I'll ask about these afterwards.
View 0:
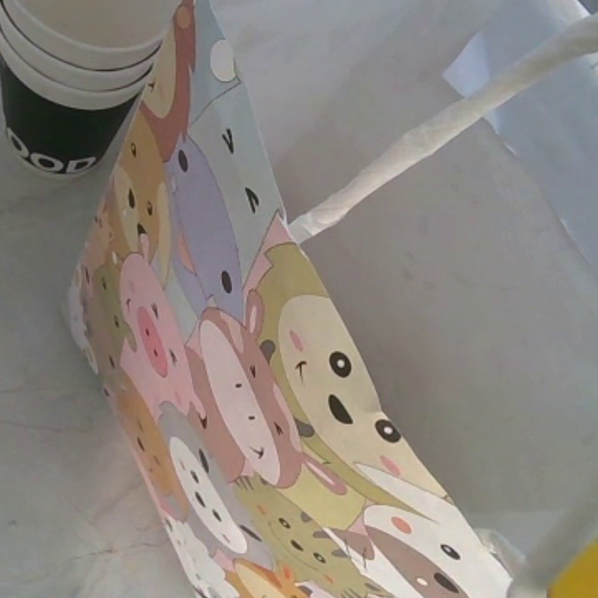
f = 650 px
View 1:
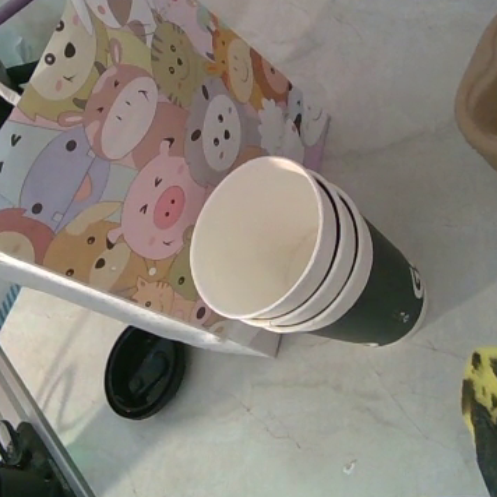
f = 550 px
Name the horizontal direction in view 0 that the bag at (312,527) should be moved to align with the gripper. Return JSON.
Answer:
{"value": "left"}
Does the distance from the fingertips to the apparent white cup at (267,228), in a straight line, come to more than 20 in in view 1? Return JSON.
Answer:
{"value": false}
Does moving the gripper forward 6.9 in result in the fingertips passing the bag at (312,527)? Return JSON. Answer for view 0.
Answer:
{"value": true}
